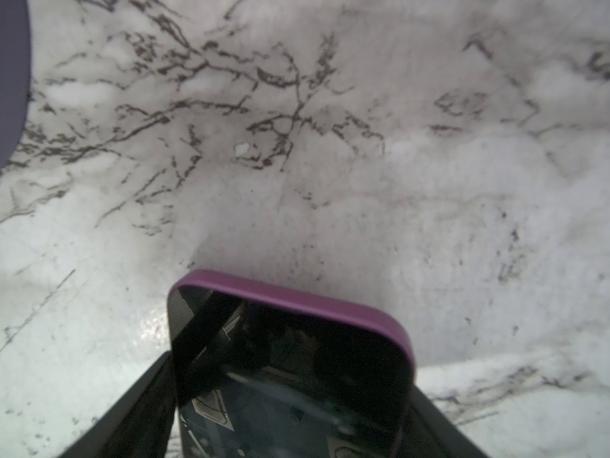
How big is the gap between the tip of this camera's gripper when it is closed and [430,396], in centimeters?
6.0

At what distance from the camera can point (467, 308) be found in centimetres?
9.6

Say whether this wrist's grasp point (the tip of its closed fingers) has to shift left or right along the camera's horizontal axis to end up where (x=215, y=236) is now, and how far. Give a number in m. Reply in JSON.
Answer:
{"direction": "left", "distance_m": 0.019}

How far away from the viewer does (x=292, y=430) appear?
82mm

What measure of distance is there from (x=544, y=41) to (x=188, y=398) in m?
0.14

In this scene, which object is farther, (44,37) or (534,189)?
(534,189)

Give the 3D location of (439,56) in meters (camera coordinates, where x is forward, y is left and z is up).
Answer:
(0.072, -0.036, 0.043)

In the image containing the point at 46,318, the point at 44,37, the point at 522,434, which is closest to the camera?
the point at 44,37

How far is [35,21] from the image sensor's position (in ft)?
0.19

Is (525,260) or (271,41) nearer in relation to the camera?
(271,41)

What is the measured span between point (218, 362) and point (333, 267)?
0.150ft

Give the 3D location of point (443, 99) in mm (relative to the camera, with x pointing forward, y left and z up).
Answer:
(75, -38, 34)

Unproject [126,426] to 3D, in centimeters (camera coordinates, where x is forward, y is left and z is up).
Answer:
(6.1, 4.5, -4.7)

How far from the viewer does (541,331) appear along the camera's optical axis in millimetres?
101

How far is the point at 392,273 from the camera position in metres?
0.09

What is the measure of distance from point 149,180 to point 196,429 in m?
0.08

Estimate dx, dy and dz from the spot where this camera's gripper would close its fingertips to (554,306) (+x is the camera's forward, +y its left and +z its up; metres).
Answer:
(0.003, -0.095, 0.024)

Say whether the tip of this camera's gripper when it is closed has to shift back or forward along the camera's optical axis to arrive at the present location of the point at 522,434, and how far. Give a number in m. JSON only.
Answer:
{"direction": "forward", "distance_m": 0.020}

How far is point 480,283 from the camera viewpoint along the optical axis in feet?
0.31

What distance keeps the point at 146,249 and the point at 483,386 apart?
0.434ft

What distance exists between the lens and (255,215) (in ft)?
0.26

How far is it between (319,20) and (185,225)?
6.6cm

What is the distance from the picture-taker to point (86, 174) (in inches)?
2.82

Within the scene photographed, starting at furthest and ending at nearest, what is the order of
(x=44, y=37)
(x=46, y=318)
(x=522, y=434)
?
1. (x=522, y=434)
2. (x=46, y=318)
3. (x=44, y=37)

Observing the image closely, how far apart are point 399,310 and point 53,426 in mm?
148

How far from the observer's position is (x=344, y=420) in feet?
0.26

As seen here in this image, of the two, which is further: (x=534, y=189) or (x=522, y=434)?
(x=522, y=434)
